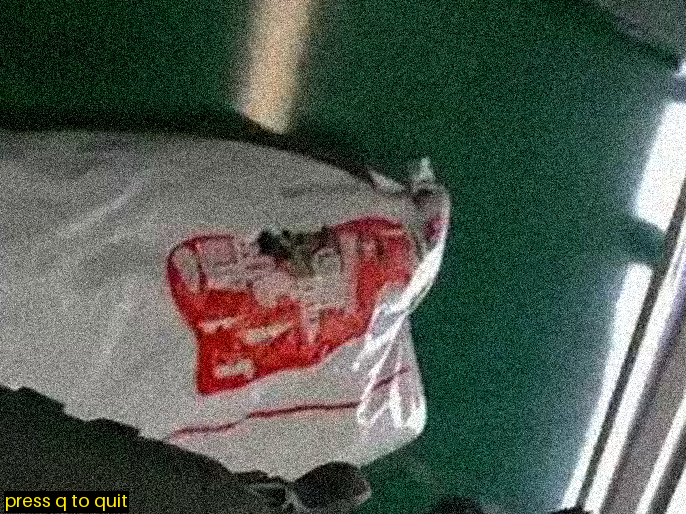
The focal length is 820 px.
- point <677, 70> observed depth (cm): 64
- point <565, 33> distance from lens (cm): 52
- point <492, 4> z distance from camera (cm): 46
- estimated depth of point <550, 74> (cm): 52
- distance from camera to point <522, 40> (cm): 49
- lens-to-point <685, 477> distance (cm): 300
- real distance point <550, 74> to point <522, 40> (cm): 4
